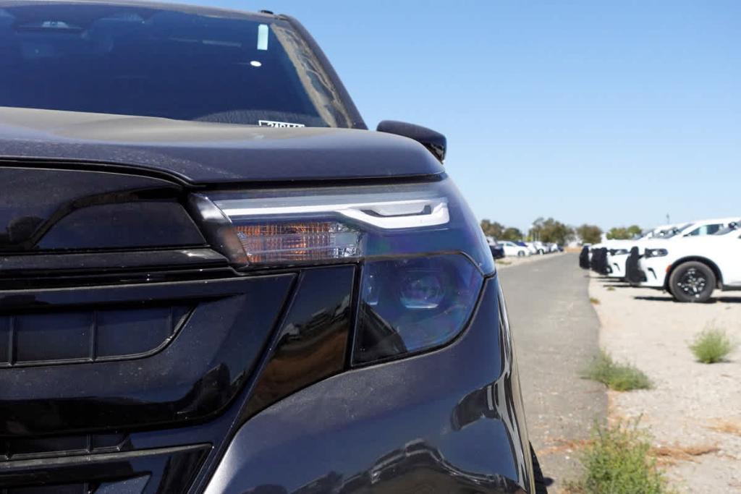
How far into the scene is the black side mirror, counting from the camera?
[a] 14.29m
[b] 1.35m
[c] 2.97m
[d] 6.51m
[c]
Given the point at (171,259) and the point at (268,74), return the one closer to the camera.
[a] the point at (171,259)
[b] the point at (268,74)
[a]
Could you tell me how far apart the point at (223,419) and the black side mirror at (418,135) really are?
[a] 2.05m
[b] 1.04m
[c] 4.07m
[d] 0.52m
[b]
Estimate the distance from the camera to the point at (154,370).
[a] 0.28m
[b] 0.56m
[c] 2.27m
[d] 1.13m
[c]
